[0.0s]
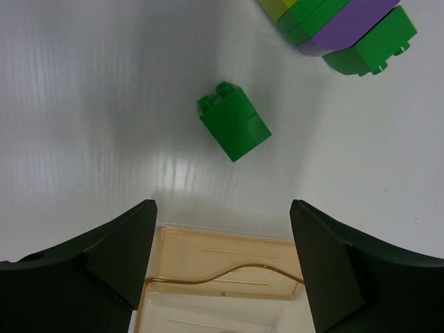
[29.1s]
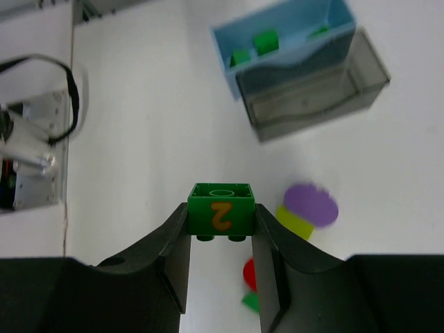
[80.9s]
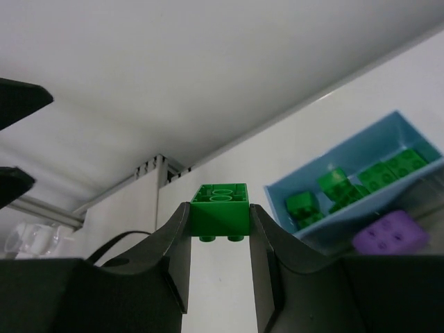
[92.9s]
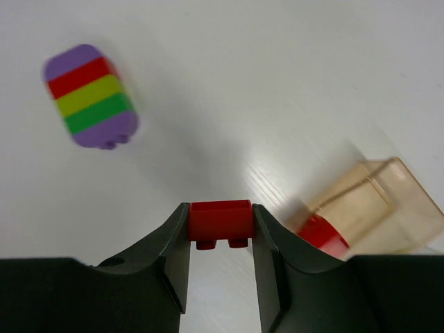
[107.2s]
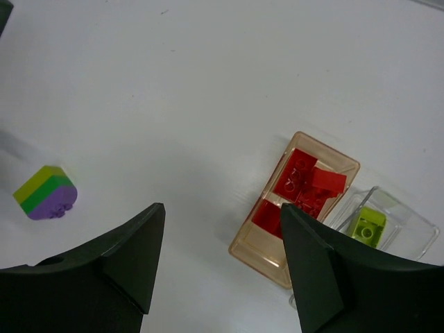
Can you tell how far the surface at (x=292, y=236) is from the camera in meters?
0.123 m

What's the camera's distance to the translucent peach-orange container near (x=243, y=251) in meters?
0.364 m

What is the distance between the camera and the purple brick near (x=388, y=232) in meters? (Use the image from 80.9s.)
0.260 m

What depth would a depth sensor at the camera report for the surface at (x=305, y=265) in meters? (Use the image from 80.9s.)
0.065 m

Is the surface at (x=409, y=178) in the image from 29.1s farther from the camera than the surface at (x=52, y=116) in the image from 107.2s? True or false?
false

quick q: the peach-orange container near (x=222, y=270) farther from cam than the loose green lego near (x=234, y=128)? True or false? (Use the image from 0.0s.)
true

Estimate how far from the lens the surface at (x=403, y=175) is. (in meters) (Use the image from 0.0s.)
0.245 m

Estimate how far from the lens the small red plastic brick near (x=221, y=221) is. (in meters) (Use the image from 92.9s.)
0.129 m

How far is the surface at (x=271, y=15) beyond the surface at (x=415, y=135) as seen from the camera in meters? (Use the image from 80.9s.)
0.163 m

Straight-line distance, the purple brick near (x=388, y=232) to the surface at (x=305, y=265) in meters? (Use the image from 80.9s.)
0.240 m

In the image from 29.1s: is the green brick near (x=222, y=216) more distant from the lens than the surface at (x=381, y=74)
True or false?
false

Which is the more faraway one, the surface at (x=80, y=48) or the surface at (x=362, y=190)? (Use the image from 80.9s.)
the surface at (x=80, y=48)

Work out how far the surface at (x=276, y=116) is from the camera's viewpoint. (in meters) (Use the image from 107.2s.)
0.381 m

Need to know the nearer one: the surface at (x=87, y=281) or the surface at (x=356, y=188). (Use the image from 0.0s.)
the surface at (x=87, y=281)

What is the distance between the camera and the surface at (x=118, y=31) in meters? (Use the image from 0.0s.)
0.171 m

